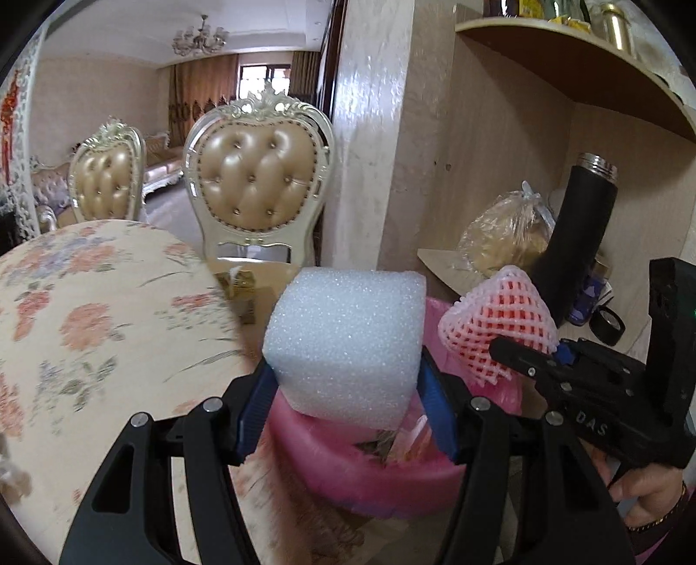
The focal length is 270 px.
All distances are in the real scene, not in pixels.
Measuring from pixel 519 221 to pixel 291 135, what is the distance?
0.74 m

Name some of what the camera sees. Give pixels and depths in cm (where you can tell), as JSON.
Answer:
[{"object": "flowery table", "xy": [87, 313]}, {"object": "white foam block", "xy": [348, 339], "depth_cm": 9.8}]

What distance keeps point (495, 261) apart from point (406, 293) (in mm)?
287

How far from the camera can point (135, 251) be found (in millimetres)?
373

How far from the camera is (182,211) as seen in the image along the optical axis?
9.883 ft

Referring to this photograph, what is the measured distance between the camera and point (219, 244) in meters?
0.91

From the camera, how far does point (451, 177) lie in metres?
0.35

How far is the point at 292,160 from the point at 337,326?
0.82 metres

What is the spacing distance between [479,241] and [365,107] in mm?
408

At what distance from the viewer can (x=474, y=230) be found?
34.9 cm

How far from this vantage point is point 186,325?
0.829 ft

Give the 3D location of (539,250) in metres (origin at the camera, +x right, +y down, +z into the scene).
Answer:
(0.266, -0.049, 0.301)

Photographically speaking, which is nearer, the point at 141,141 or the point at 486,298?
the point at 486,298

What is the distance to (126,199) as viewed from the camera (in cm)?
81.4

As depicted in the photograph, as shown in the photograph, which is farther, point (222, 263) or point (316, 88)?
point (316, 88)

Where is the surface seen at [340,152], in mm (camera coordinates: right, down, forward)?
(-25, -441, 810)

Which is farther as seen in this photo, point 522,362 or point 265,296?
point 265,296

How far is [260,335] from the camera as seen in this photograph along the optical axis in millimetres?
615
